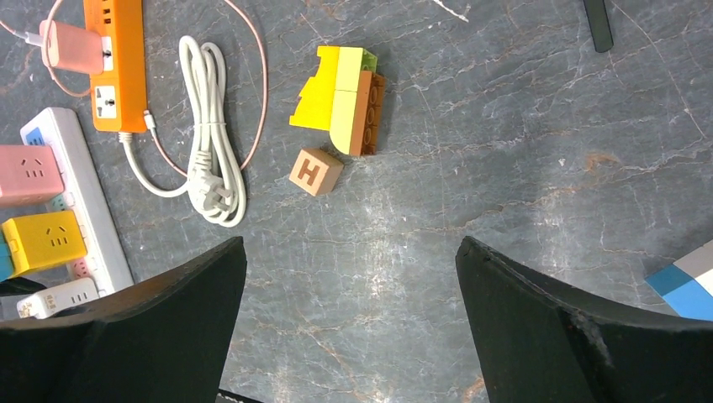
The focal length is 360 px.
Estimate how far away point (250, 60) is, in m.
0.34
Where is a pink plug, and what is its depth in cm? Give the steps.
Pixel: (75, 54)
Opposite edges: (70, 70), (81, 28)
Size in the image = sqrt((81 - 70)^2 + (70 - 28)^2) = 43 px
True size ≈ 4.3 cm
Distance = focal length * true size / size in the image = 360 * 4.3 / 43 = 36.0 cm
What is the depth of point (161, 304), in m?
0.08
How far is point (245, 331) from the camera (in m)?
0.40
